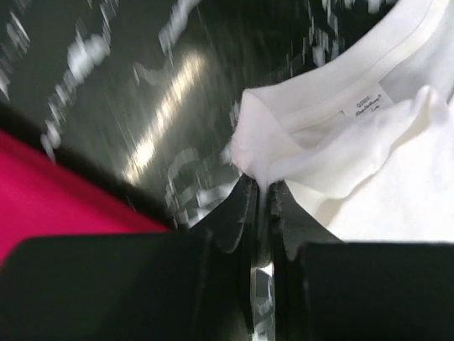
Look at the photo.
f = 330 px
Query: In image terms, is the white t-shirt located at 404,141 left of the end effector? Answer yes or no.
Result: no
Query: Estimate how far the magenta-pink cloth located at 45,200 sits to the left or right of the gripper tips. In centimeters, please.
Result: Roughly 12.8 centimeters to the left.
Query: Range to the magenta-pink cloth? In centimeters, please.
Result: Close to 18.8 centimeters.
Query: Tool tip moves 1.3 centimeters along its heading. Still short of the white t-shirt located at 404,141 afterwards? Answer yes or no.
Result: yes
